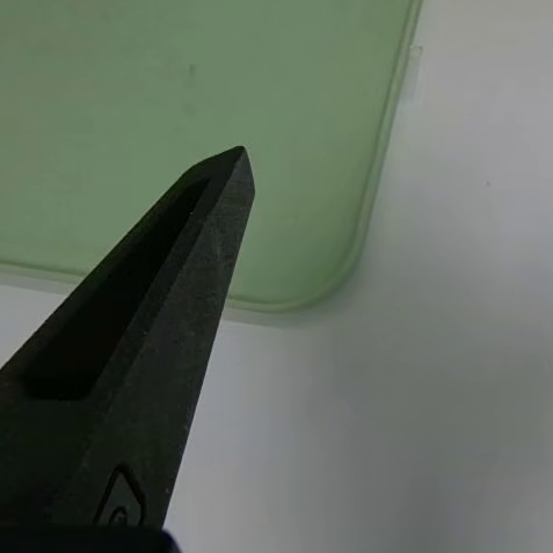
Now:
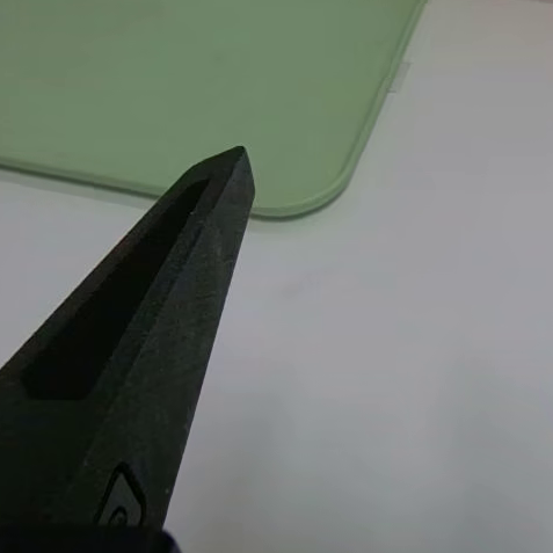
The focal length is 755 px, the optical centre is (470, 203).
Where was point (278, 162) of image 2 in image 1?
[282, 223]
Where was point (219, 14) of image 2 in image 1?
[193, 6]
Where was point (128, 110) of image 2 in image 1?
[110, 168]
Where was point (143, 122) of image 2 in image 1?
[128, 182]
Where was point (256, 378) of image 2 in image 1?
[287, 521]
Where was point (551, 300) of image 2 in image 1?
out of view
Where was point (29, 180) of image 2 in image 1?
[24, 278]
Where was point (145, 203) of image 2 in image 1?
hidden
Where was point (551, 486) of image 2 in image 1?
out of view
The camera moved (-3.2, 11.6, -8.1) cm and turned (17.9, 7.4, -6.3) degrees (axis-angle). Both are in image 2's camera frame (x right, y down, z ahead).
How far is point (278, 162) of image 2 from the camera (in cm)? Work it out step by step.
Match in image 1: (282, 223)
Lens distortion: small
With the camera's turn undone = (282, 223) rotated by (-17.9, -7.4, 6.3) degrees = (145, 446)
Parallax in y = 446 − 162 = 284 px
Pixels from centre = 446 − 203 = 243 px
Depth = (focal length × move down − pixels from centre × move ahead) ÷ parallax = (755 × 11.6 − 243 × (-8.1)) ÷ 284 = (8758 − (-1968.3)) ÷ 284 = 10726.3 ÷ 284 = 37.8 cm
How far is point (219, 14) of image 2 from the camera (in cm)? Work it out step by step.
Match in image 1: (193, 6)
Lens distortion: small
With the camera's turn undone = (193, 6) rotated by (-17.9, -7.4, 6.3) degrees = (100, 207)
Parallax in y = 207 − 14 = 193 px
Pixels from centre = 207 − 203 = 4 px
Depth = (focal length × move down − pixels from centre × move ahead) ÷ parallax = (755 × 11.6 − 4 × (-8.1)) ÷ 193 = (8758 − (-32.4)) ÷ 193 = 8790.4 ÷ 193 = 45.5 cm
